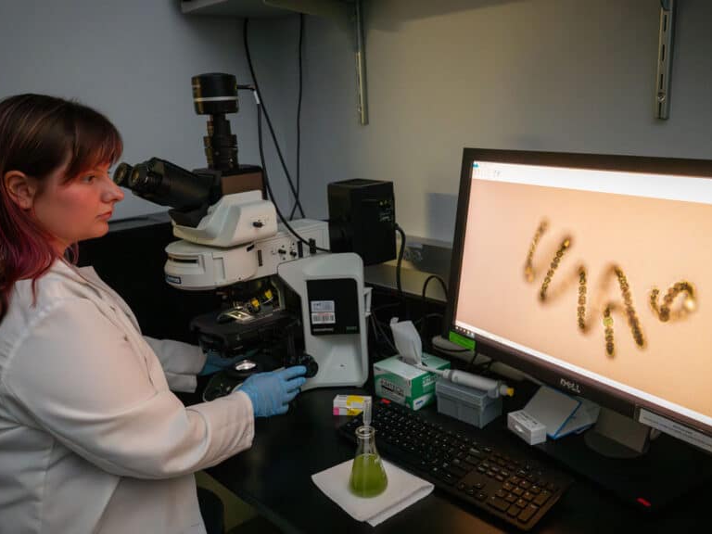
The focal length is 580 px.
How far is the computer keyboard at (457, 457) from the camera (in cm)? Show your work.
Opposite edges: (374, 423), (553, 507)
True size ≈ 32.0 cm
Apparent size = √((553 - 374)² + (507 - 423)²) = 198 px
Depth = focal length · true size / apparent size = 580 · 32.0 / 198 = 93.7 cm
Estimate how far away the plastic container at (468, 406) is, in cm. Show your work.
Opposite edges: (434, 392), (501, 413)
True size ≈ 13.6 cm
Apparent size = √((501 - 434)² + (413 - 392)²) = 70 px
Depth = focal length · true size / apparent size = 580 · 13.6 / 70 = 112.7 cm
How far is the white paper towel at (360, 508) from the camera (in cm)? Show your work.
Opposite edges: (311, 476), (433, 489)
True size ≈ 19.3 cm
Apparent size = √((433 - 311)² + (489 - 476)²) = 123 px
Depth = focal length · true size / apparent size = 580 · 19.3 / 123 = 91.0 cm
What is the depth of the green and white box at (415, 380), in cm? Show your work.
Opposite edges: (373, 367), (449, 367)
True size ≈ 16.1 cm
Apparent size = 449 - 373 = 76 px
Depth = focal length · true size / apparent size = 580 · 16.1 / 76 = 122.9 cm
